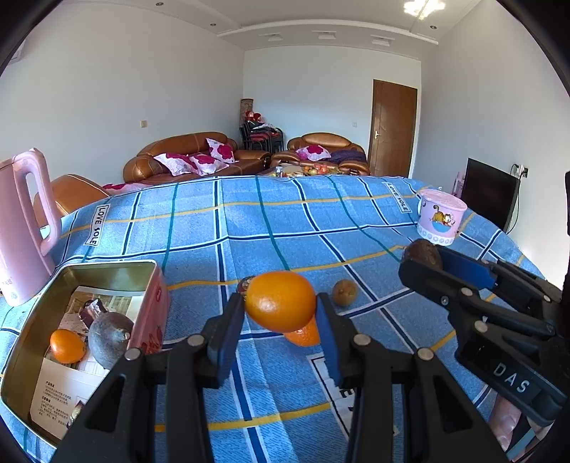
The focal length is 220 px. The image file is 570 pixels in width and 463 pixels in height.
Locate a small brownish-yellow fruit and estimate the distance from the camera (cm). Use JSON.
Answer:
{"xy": [345, 292], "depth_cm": 20.5}

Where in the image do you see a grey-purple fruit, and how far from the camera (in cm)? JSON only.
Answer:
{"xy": [110, 338], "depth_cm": 11.1}

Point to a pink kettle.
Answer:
(21, 232)

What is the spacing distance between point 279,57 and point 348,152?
99.33 inches

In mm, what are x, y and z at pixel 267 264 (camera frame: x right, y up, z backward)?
(-14, -25, -267)

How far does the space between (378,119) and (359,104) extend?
1.505 feet

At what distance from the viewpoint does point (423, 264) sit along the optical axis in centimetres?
10.5

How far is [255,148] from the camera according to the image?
12.082 ft

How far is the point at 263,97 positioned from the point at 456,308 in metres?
4.73

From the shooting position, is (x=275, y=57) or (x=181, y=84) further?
(x=275, y=57)

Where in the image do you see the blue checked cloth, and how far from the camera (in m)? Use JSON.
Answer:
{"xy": [270, 228], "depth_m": 0.331}

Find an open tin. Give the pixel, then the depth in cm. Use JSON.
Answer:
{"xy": [106, 266], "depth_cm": 18.6}

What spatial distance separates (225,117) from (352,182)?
3.92 meters

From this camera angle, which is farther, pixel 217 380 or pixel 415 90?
pixel 415 90

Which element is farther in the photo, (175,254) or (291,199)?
(291,199)

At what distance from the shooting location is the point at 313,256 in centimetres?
28.8

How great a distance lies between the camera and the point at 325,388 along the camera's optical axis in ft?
0.45

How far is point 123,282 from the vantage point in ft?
0.66

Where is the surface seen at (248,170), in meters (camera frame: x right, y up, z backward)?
(-0.406, 0.990, -2.827)

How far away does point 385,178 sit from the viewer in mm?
487

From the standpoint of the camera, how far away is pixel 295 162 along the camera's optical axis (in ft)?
10.42

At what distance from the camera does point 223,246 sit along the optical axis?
0.29m
